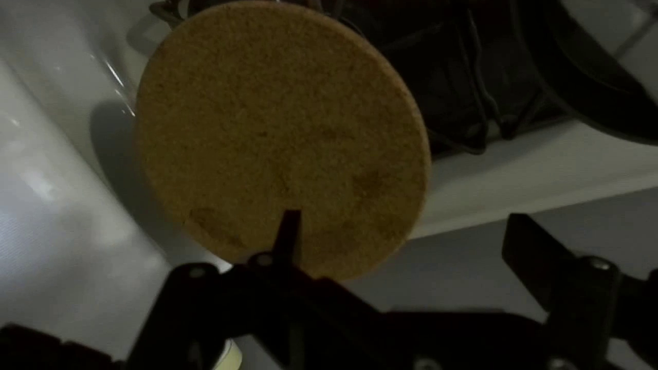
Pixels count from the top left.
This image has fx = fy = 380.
Input: Distance of the surface at x=212, y=30 from the lens?
Output: Depth: 0.195 meters.
Input: Compute the depth of the surface at x=75, y=258 in camera coordinates.
Output: Roughly 0.261 meters from the viewpoint.
Input: What's the as-the-crow-flies distance from the surface at x=75, y=258 to the surface at x=130, y=200?
Output: About 0.099 meters.
Input: Please verify whether the lens is less than 0.091 meters from the surface at x=377, y=183. Write 1 for yes and 0 for no.
Output: 0
Input: At what distance from the camera does the surface at x=88, y=39 appear?
Output: Roughly 0.338 meters.
Input: Which is at less depth: the surface at x=130, y=200 or the surface at x=385, y=98?
Output: The nearer one is the surface at x=385, y=98.
